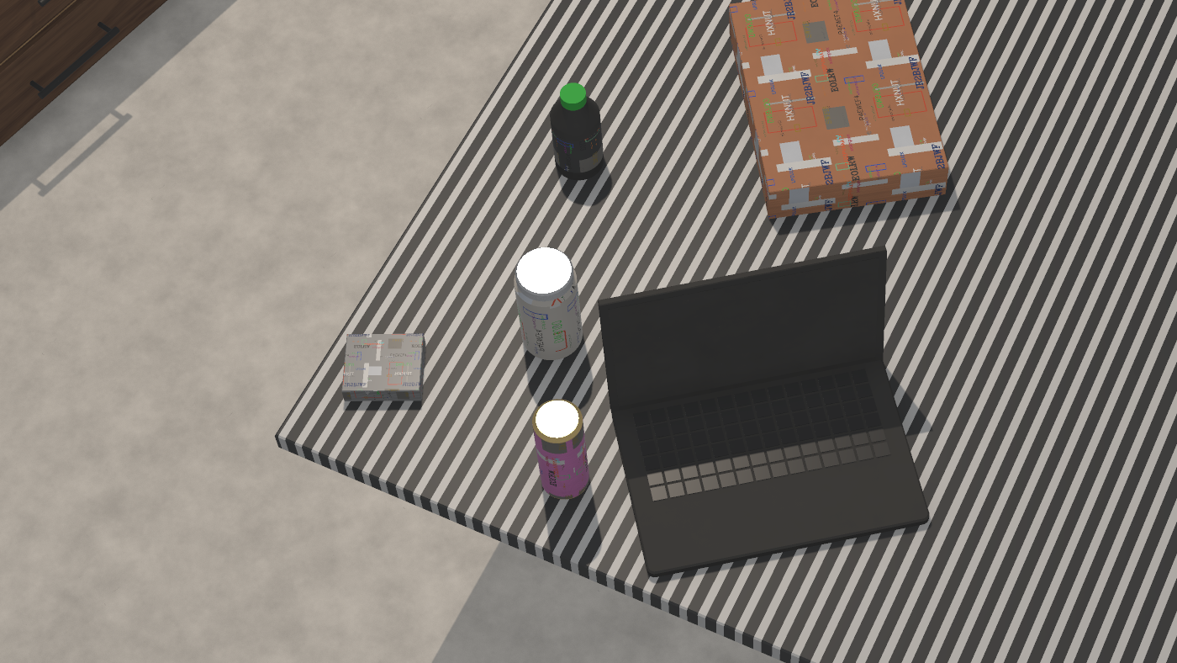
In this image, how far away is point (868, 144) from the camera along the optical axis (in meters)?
2.698

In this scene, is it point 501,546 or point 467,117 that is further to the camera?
point 467,117

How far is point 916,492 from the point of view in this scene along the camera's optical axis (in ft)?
8.218

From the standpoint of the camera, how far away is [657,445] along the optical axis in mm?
2553

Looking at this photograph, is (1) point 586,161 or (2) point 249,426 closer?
(1) point 586,161

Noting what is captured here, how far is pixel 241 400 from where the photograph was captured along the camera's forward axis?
333.6cm

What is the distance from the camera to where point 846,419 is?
8.389ft

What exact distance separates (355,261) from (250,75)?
1.312ft

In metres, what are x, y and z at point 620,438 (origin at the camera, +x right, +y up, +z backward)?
(0.036, -0.118, -2.560)

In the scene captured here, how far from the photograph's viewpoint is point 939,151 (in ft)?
8.818

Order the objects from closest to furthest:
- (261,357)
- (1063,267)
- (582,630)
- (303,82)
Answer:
(1063,267) < (582,630) < (261,357) < (303,82)

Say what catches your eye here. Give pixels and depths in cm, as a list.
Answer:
- can (561, 448): 243.7 cm
- box (383, 367): 261.2 cm

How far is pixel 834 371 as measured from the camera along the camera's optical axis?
2.590 meters

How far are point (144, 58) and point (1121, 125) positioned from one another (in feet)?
5.341

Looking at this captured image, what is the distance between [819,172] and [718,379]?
290mm

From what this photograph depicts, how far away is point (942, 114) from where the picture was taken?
9.131 ft

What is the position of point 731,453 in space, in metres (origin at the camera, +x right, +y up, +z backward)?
(0.156, -0.132, -2.542)

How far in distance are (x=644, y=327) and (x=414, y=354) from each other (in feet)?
0.969
